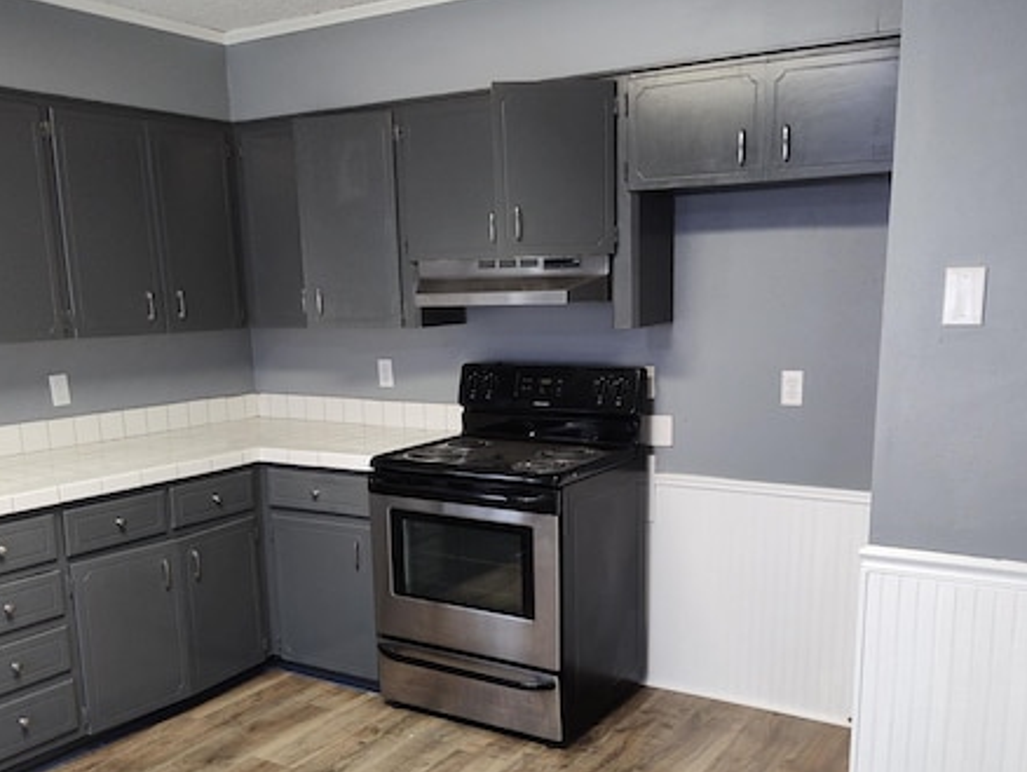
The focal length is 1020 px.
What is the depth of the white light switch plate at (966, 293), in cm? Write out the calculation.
Endpoints: (963, 266), (963, 327)
Physical span: about 14.2 cm
Span in the image = 327 - 266 = 61 px
Depth = focal length * physical span / span in the image = 1020 * 14.2 / 61 = 237.4 cm
